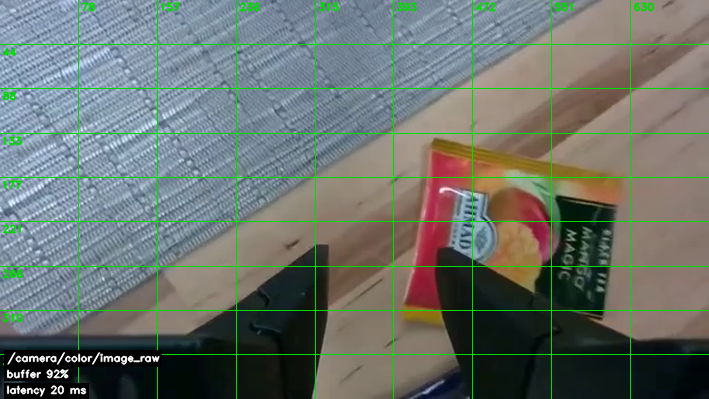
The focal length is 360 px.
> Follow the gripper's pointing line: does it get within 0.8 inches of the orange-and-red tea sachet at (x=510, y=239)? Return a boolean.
False
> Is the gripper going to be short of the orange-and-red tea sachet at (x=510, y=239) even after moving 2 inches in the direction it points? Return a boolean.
False
